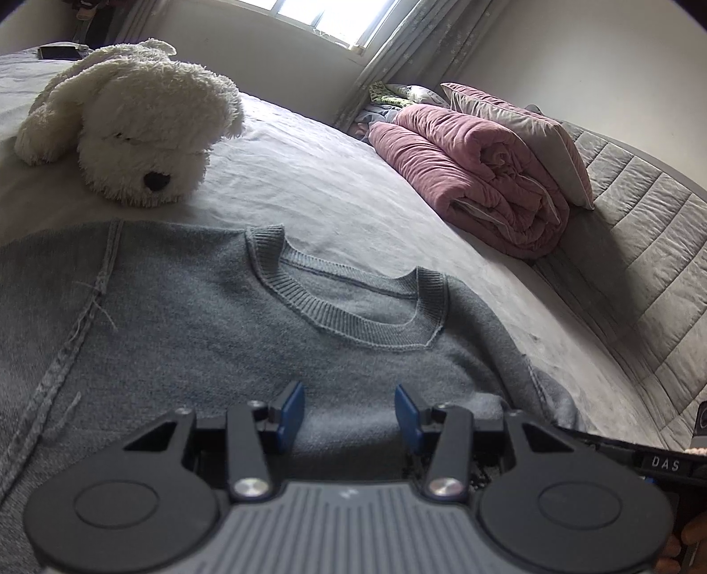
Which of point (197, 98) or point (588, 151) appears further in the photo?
point (588, 151)

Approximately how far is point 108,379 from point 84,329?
0.096ft

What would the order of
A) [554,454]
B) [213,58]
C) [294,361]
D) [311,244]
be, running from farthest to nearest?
[213,58]
[311,244]
[294,361]
[554,454]

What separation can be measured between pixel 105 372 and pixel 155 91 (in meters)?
0.18

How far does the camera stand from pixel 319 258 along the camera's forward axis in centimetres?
27.1

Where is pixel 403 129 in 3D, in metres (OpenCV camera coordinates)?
(0.171, -0.543, 1.048)

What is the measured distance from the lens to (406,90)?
5.484 feet

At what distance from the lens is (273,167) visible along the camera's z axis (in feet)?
1.40

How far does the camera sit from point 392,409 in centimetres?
17.3

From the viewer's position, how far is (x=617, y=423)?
0.39 m

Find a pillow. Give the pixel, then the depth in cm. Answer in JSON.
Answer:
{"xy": [530, 141], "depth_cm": 76.9}

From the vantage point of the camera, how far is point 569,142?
2.343 ft

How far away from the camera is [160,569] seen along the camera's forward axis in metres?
0.03

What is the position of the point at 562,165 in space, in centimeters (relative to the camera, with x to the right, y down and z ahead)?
(59.8, -35.9, 77.3)

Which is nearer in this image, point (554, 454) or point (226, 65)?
point (554, 454)

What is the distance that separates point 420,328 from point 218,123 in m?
0.23

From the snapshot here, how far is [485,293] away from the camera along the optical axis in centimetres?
46.1

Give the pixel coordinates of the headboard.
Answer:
[641,230]

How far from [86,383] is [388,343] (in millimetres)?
184

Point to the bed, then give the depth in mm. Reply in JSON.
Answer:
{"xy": [334, 199], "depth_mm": 442}
